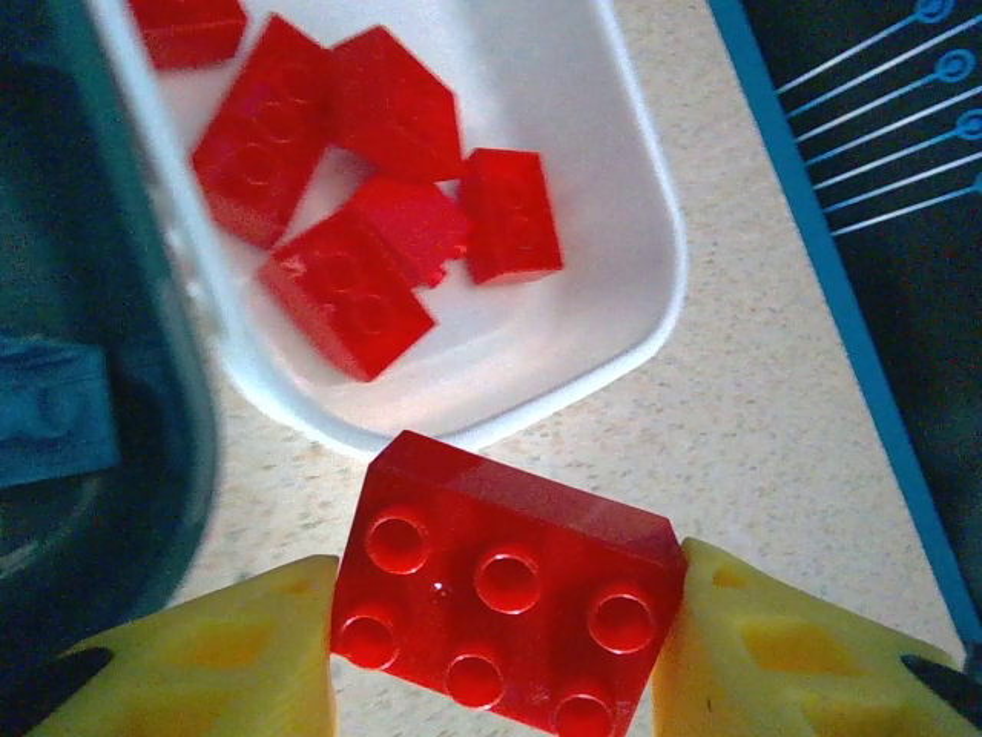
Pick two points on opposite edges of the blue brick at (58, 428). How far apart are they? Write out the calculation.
True size ~ 3.1 cm
Opposite edges: (58, 341), (58, 476)
Size in the image = 476 - 341 = 135 px
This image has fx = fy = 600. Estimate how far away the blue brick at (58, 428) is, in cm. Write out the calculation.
Depth = focal length * true size / size in the image = 600 * 3.1 / 135 = 13.8 cm
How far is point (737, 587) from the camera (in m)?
0.08
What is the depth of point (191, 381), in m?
0.12
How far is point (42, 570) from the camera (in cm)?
14.5
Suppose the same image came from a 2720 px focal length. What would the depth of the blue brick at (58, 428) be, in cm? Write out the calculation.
Depth = focal length * true size / size in the image = 2720 * 3.1 / 135 = 62.5 cm
